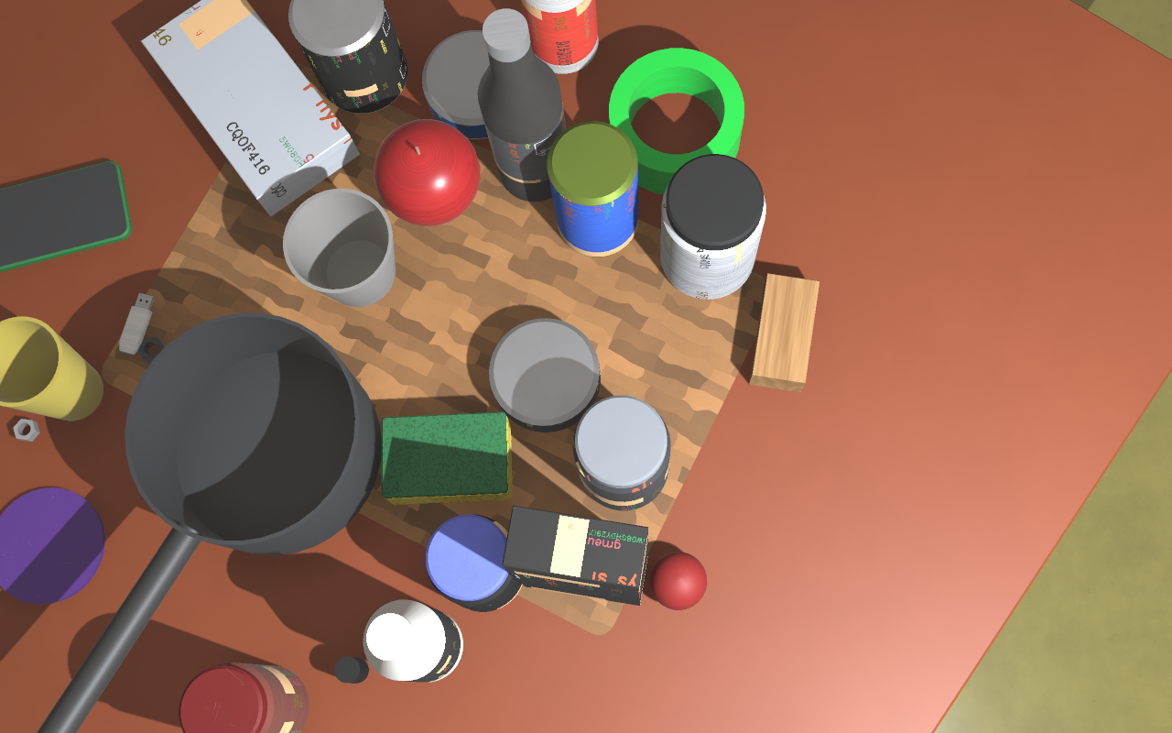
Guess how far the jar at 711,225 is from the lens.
92.4 cm.

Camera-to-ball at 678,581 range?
94.8 cm.

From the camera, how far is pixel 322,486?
101.7 cm.

